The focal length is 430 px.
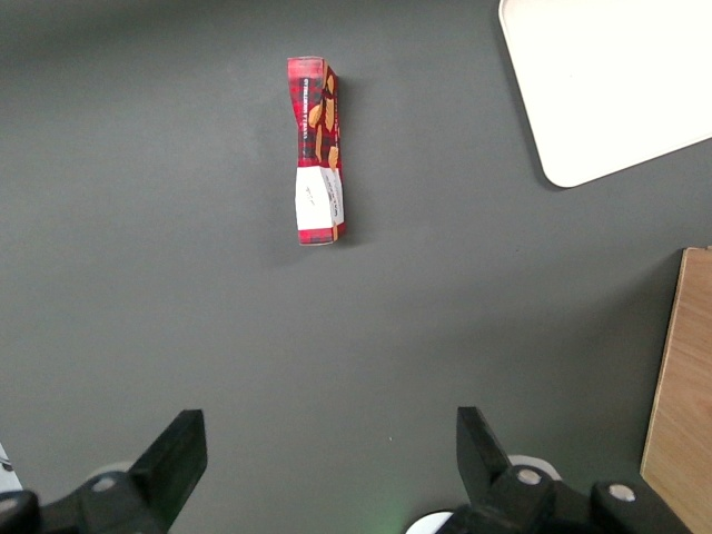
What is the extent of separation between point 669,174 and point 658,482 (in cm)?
43.1

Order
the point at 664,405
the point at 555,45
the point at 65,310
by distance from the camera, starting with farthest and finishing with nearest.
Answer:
the point at 65,310 > the point at 664,405 > the point at 555,45

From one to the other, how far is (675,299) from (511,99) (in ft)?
1.19

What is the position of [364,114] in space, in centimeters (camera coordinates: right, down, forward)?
(0.7, -21.4, 58.1)

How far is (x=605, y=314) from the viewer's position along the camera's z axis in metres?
0.62

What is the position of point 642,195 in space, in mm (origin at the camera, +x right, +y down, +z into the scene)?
(384, -105, 582)

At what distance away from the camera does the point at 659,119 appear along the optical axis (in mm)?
559

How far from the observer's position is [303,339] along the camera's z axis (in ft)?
2.13

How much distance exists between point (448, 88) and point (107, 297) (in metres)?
0.58

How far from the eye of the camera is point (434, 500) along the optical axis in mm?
694

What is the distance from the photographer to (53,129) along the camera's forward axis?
0.61m

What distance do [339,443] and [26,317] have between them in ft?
1.73

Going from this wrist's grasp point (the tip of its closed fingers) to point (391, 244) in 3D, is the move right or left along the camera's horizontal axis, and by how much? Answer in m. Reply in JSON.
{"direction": "right", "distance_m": 0.057}

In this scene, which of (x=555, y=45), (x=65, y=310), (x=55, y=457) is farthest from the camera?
(x=55, y=457)

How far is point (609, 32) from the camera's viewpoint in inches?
21.34

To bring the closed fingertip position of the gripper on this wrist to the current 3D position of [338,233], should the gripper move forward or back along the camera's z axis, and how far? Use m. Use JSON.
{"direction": "forward", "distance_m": 0.398}

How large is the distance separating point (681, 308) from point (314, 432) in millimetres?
558

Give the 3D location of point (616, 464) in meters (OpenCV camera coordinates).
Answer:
(0.399, 0.297, 0.664)

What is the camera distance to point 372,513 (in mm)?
706

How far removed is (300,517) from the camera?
716mm

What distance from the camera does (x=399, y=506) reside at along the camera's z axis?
70.0 cm

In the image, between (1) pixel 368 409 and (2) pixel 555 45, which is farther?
(1) pixel 368 409

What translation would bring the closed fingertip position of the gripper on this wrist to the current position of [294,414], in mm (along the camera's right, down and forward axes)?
(-90, 170, 514)

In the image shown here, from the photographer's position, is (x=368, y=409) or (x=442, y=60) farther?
(x=368, y=409)

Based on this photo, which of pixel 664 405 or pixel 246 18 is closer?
pixel 246 18

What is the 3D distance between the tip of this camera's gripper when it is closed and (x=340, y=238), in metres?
0.47

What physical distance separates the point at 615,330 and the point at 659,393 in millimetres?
108
